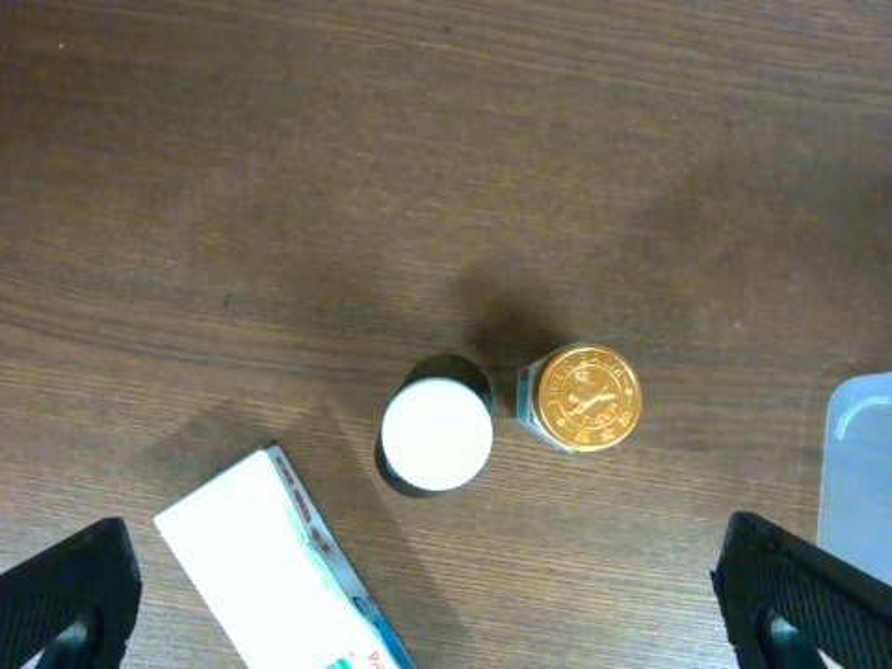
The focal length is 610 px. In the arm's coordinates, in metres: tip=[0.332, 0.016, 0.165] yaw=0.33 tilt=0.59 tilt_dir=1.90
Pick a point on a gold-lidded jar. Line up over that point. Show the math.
Gold-lidded jar: pixel (577, 387)
Where the gripper would land: (429, 494)
Gap right in the picture ~ 0.053 m
Gap up in the picture ~ 0.032 m
Picture right, in the arm's axes = (cos(yaw), sin(yaw)) = (cos(0.33), sin(0.33)) = (0.946, 0.324)
Picture up, in the arm's axes = (-sin(yaw), cos(yaw)) = (-0.324, 0.946)
Move = gap right * picture right + gap up * picture up = 0.053 * (0.946, 0.324) + 0.032 * (-0.324, 0.946) = (0.040, 0.047) m
Target = tip + move = (0.332, 0.016) + (0.040, 0.047) = (0.372, 0.063) m
Distance to move = sqrt(0.040**2 + 0.047**2) = 0.062 m
Lined up to begin with (within 0.02 m)? 0.062 >= 0.02, so no
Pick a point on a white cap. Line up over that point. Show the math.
White cap: pixel (437, 420)
Where the gripper would land: (429, 494)
Gap right in the picture ~ 0.002 m
Gap up in the picture ~ 0.021 m
Picture right, in the arm's axes = (cos(yaw), sin(yaw)) = (cos(0.33), sin(0.33)) = (0.946, 0.324)
Picture up, in the arm's axes = (-sin(yaw), cos(yaw)) = (-0.324, 0.946)
Move = gap right * picture right + gap up * picture up = 0.002 * (0.946, 0.324) + 0.021 * (-0.324, 0.946) = (-0.005, 0.021) m
Target = tip + move = (0.332, 0.016) + (-0.005, 0.021) = (0.327, 0.037) m
Distance to move = sqrt((-0.005)**2 + 0.021**2) = 0.022 m
Lined up to begin with (within 0.02 m)? 0.022 >= 0.02, so no
